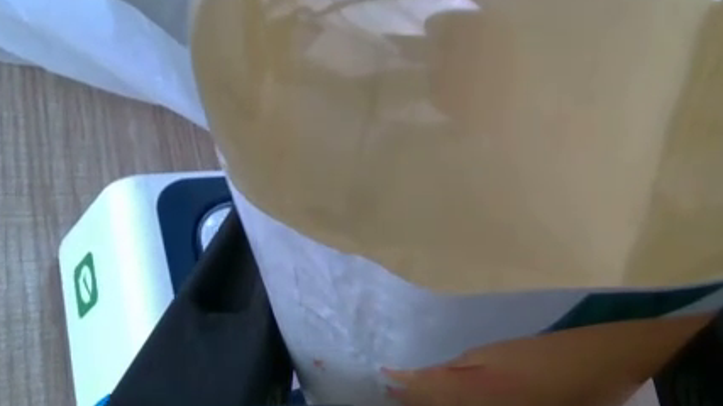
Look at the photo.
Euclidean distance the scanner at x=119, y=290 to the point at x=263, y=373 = 11.3 centimeters
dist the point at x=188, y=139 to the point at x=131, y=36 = 8.1 centimeters
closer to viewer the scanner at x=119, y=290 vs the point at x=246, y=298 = the point at x=246, y=298
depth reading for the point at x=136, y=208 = 17.6 centimeters
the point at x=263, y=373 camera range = 7.5 centimeters
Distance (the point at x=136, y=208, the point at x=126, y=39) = 6.1 centimeters
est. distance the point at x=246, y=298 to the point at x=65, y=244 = 14.7 centimeters
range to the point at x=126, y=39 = 19.2 centimeters
